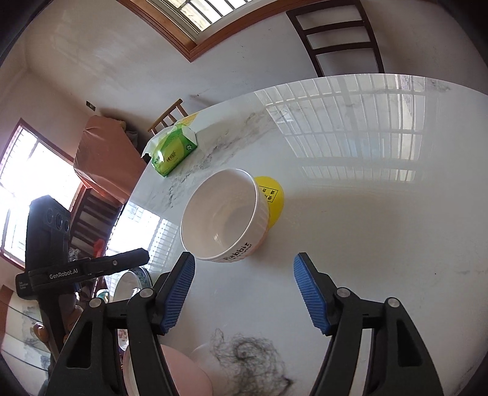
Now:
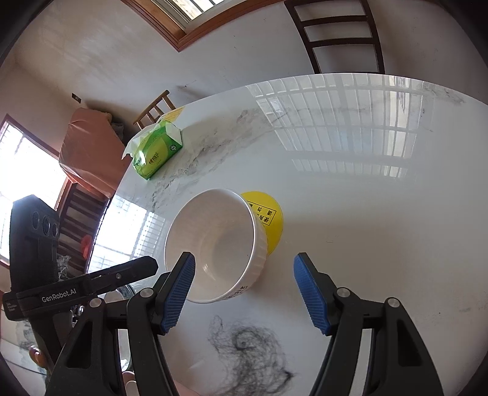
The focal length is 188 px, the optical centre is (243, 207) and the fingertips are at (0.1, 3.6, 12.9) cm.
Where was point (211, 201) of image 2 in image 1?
[221, 181]
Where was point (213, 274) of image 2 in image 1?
[221, 241]
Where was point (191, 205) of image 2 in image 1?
[205, 186]
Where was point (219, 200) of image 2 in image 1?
[228, 179]
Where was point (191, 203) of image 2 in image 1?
[204, 185]
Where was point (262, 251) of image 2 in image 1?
[262, 221]
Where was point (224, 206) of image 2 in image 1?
[233, 184]
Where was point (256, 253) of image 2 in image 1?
[256, 219]
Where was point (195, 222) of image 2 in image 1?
[208, 200]
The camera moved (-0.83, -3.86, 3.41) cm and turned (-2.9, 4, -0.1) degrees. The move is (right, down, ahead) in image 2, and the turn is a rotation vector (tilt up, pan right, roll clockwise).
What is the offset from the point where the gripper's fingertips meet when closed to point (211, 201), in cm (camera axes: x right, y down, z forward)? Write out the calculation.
Same point in image 1: (221, 181)
Lens distortion: small
Corrected for the turn = (221, 181) rotated by (2.9, -4, 0.1) degrees = (207, 171)
Parallax in y = 171 − 201 = -30 px
Pixels from centre = 171 − 207 = -36 px
Depth = (focal length × move down − pixels from centre × move ahead) / parallax = (188 × (-3.86) − (-36) × 3.41) / (-30) = (-725.68 − (-122.76)) / (-30) = -602.92 / (-30) = 20.1 cm
Right of the camera = (x − centre x) × depth / focal length = (211 − 243) × 20.1 / 188 = -3.4 cm
Down from the camera = (y − centre y) × depth / focal length = (201 − 207) × 20.1 / 188 = -0.6 cm
From the fingertips = (right, down, depth) − fingertips = (-3.4, -0.6, 20.1) − (0.1, 3.6, 12.9) = (-3.5, -4.2, 7.2) cm
Would the fingertips close on that exact spot? no
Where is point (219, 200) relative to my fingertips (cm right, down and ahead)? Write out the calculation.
Same point in image 1: (228, 179)
Lens distortion: small
Corrected for the turn = (228, 179) rotated by (2.9, -4, 0.1) degrees = (215, 169)
Parallax in y = 169 − 200 = -31 px
Pixels from centre = 169 − 207 = -38 px
Depth = (focal length × move down − pixels from centre × move ahead) / parallax = (188 × (-3.86) − (-38) × 3.41) / (-31) = (-725.68 − (-129.58)) / (-31) = -596.1 / (-31) = 19.2 cm
Right of the camera = (x − centre x) × depth / focal length = (219 − 243) × 19.2 / 188 = -2.5 cm
Down from the camera = (y − centre y) × depth / focal length = (200 − 207) × 19.2 / 188 = -0.7 cm
From the fingertips = (right, down, depth) − fingertips = (-2.5, -0.7, 19.2) − (0.1, 3.6, 12.9) = (-2.6, -4.3, 6.3) cm
Would the fingertips close on that exact spot? no
